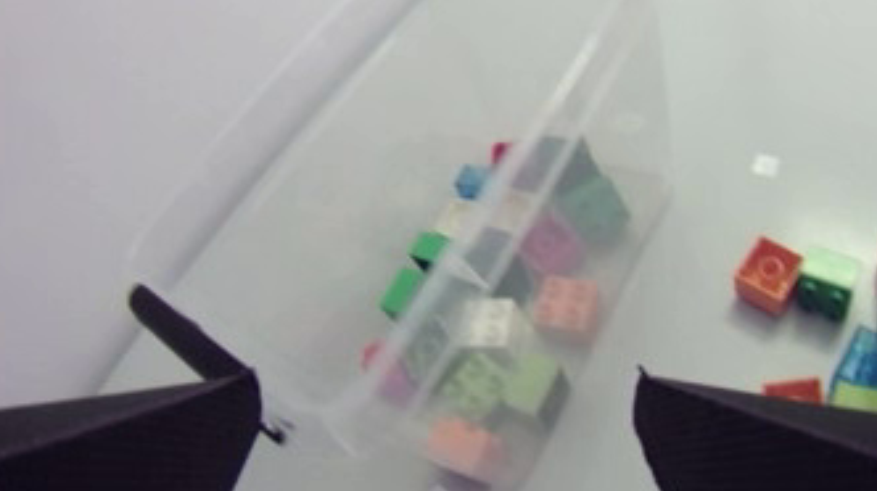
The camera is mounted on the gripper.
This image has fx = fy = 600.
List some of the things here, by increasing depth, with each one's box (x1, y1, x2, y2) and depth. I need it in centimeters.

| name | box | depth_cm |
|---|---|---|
| green toy block | [438, 354, 505, 422] | 22.6 |
| red toy block | [425, 417, 505, 483] | 23.2 |
| pink toy block | [520, 211, 584, 275] | 24.2 |
| green toy block | [795, 248, 861, 319] | 26.3 |
| green toy block | [555, 174, 629, 246] | 27.0 |
| green toy block | [502, 354, 568, 430] | 27.5 |
| red toy block | [531, 277, 600, 343] | 27.8 |
| red toy block | [734, 238, 803, 317] | 28.8 |
| green toy block | [380, 267, 425, 319] | 37.7 |
| green toy block | [409, 230, 449, 272] | 39.3 |

